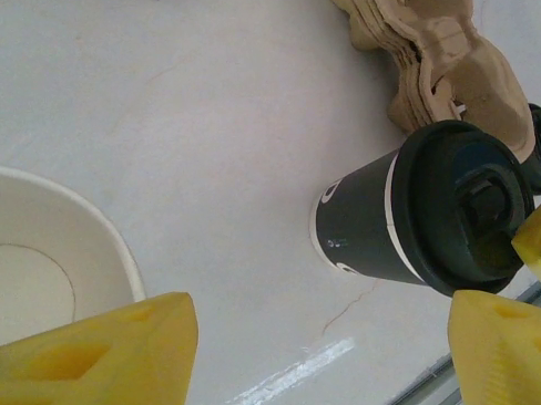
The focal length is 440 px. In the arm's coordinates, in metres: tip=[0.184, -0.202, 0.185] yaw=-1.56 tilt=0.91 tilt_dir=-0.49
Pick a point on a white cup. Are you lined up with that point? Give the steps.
White cup: at (47, 265)
Where the gripper would land, going straight down: (155, 302)
Offset right in the image ≈ -0.053 m
Offset up in the image ≈ 0.018 m
Image right, in the arm's axes = (cos(yaw), sin(yaw)) = (cos(-1.56), sin(-1.56)) = (0.011, -1.000)
Image up, in the arm's axes = (-sin(yaw), cos(yaw)) = (1.000, 0.011)
Move = offset right · image right + offset up · image up = -0.053 · (0.011, -1.000) + 0.018 · (1.000, 0.011) = (0.017, 0.053) m
Target = tip + move = (0.184, -0.202) + (0.017, 0.053) = (0.201, -0.149) m
Distance to move = √(0.017² + 0.053²) = 0.056 m
Lined up (within 0.02 m)? 0.056 ≥ 0.02, so no
